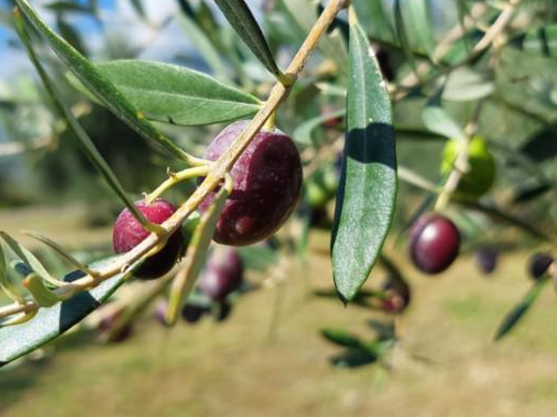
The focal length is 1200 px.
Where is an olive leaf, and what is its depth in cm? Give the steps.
Pixel: (364, 173)
Edge pixels: (351, 299), (355, 20)
Apparent size = sqrt((355 - 351)**2 + (299 - 20)**2) = 279 px
True size ~ 5.2 cm
Depth = focal length * true size / apparent size = 1200 * 5.2 / 279 = 22.4 cm
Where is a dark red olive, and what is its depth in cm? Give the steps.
Pixel: (257, 185)
Edge pixels: (244, 244), (268, 131)
Apparent size = sqrt((268 - 244)**2 + (244 - 131)**2) = 116 px
True size ~ 2.1 cm
Depth = focal length * true size / apparent size = 1200 * 2.1 / 116 = 21.7 cm
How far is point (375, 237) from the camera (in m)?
0.214
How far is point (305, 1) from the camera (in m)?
0.327
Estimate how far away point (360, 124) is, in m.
0.231
